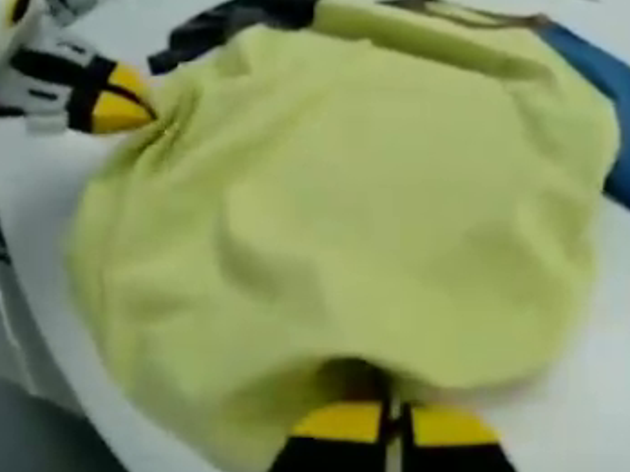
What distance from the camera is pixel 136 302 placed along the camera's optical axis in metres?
0.16

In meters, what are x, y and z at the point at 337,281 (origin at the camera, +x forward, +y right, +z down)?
(0.143, 0.008, 0.017)

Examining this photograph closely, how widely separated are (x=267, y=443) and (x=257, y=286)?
0.06 meters

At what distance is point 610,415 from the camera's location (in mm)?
91

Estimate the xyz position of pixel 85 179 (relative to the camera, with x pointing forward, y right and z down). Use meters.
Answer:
(0.273, -0.193, -0.043)

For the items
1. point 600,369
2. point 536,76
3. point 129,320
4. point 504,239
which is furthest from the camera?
point 536,76

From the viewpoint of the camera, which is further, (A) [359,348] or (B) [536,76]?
(B) [536,76]

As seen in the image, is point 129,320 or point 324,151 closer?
point 129,320

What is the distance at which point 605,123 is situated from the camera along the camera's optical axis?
152 mm

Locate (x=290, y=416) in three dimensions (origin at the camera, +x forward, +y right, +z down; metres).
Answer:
(0.120, -0.010, 0.062)

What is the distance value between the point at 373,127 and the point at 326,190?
0.05 m

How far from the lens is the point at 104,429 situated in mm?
140

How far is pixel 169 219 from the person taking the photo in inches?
7.81

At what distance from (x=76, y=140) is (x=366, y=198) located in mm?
327

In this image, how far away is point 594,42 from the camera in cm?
22.9

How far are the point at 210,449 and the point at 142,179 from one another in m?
0.16

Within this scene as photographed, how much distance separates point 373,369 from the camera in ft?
0.39

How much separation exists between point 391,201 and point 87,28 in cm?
120.8

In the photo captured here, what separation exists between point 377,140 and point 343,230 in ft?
0.22

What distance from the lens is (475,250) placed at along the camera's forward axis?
140 millimetres

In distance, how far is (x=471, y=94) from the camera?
207 mm

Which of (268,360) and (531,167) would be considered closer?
(268,360)

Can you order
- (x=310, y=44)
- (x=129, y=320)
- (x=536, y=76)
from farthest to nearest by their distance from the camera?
(x=310, y=44), (x=536, y=76), (x=129, y=320)
